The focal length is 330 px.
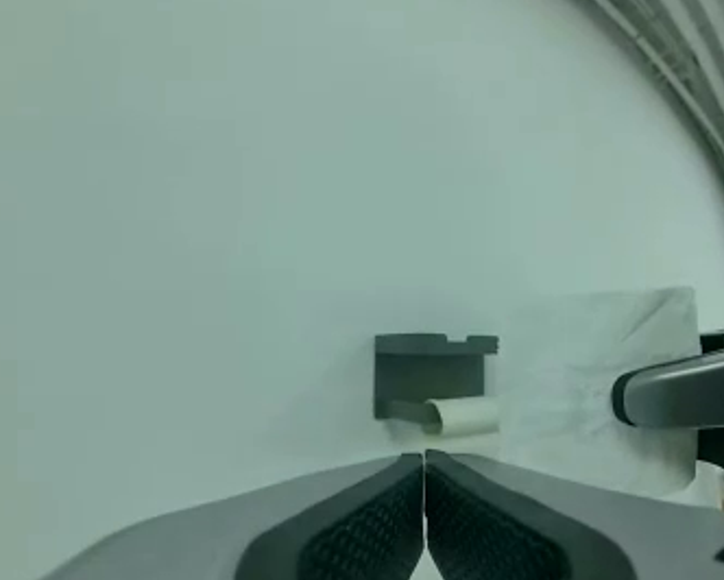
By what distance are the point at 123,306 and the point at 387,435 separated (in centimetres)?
31.1

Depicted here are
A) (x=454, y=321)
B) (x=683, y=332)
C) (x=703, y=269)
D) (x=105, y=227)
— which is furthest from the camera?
(x=703, y=269)

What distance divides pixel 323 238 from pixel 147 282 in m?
0.191

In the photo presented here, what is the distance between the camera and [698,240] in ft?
3.374

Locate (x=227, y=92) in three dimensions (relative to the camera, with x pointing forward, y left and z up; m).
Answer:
(0.357, 0.167, 0.236)

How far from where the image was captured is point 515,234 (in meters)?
0.508

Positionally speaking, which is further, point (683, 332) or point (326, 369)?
point (326, 369)

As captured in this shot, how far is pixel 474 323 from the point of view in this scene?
0.443 m

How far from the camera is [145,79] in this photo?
1.048 ft

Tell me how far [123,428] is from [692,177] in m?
2.258

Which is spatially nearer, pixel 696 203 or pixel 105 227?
pixel 105 227

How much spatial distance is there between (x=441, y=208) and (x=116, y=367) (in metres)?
0.431

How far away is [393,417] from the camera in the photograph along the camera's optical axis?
14.20 inches

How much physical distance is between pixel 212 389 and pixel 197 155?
246mm

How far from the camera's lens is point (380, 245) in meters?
0.406

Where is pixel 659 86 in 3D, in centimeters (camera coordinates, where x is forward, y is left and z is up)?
(125.1, -166.4, 119.9)

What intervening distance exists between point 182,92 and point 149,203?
143mm

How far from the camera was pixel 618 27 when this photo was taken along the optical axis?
1.063 meters

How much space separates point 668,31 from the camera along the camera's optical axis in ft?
3.184

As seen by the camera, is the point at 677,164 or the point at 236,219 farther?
the point at 677,164

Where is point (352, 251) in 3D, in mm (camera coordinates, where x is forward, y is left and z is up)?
(389, 12, 45)

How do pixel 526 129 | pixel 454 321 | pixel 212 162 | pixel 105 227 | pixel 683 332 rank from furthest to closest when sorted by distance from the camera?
pixel 526 129 → pixel 454 321 → pixel 212 162 → pixel 105 227 → pixel 683 332

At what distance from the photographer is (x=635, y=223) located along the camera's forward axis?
0.729 m
